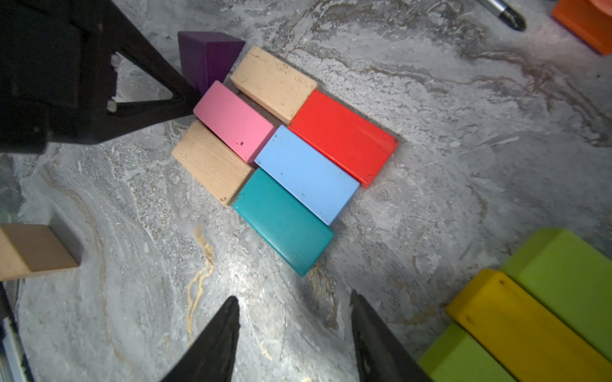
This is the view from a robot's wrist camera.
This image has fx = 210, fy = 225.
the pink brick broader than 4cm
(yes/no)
no
